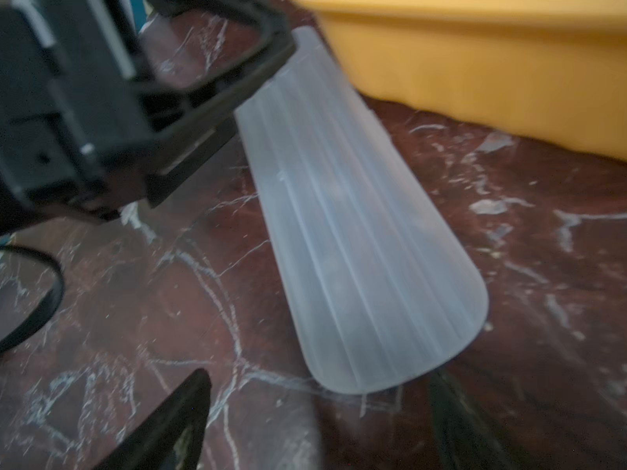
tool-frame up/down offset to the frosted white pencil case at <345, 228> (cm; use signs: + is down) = -2.7
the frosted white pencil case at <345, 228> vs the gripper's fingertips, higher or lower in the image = higher
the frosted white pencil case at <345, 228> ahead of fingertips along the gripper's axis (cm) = 6.2
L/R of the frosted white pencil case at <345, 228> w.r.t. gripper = right
